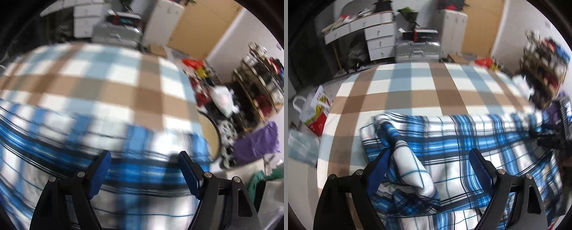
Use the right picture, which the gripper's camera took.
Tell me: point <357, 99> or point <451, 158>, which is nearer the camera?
point <451, 158>
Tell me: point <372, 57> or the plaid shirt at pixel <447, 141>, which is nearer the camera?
the plaid shirt at pixel <447, 141>
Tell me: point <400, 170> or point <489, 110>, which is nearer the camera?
point <400, 170>
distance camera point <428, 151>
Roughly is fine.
about 16 centimetres
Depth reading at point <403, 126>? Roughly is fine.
about 17 centimetres
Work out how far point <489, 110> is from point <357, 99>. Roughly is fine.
about 31 centimetres
